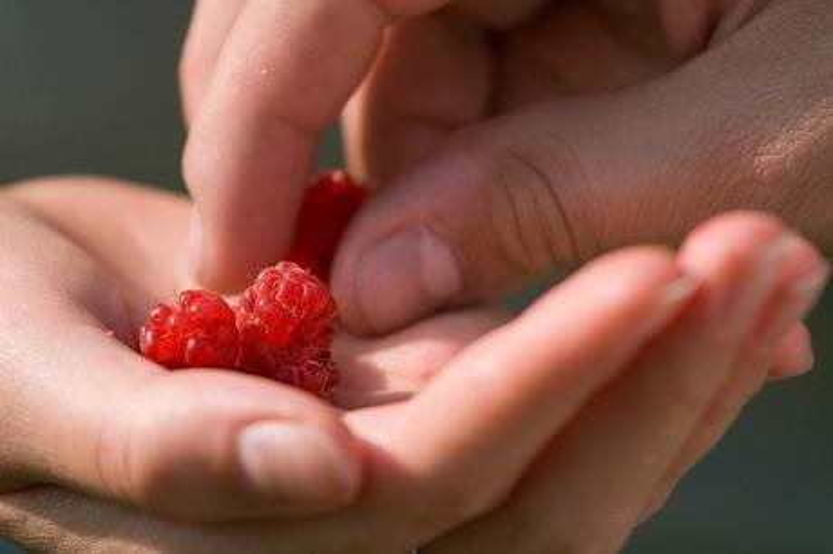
Grasp planning: width of the raspberry near (288, 328)? A rough figure will do. 2cm
